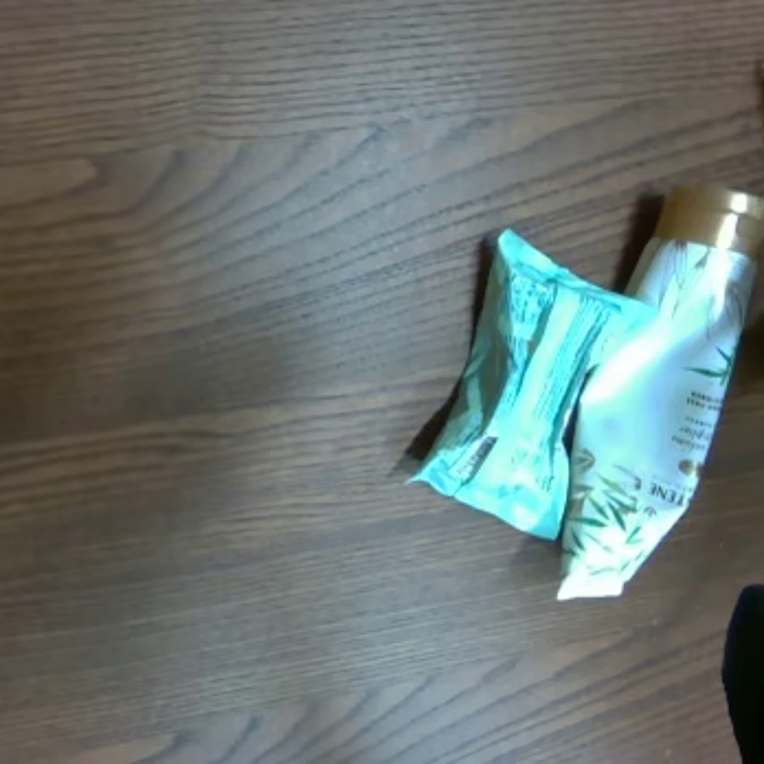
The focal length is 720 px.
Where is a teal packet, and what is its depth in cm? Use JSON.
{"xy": [552, 321], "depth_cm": 32.3}
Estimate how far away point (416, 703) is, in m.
0.385
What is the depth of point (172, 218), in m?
0.328
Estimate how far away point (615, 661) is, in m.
0.399
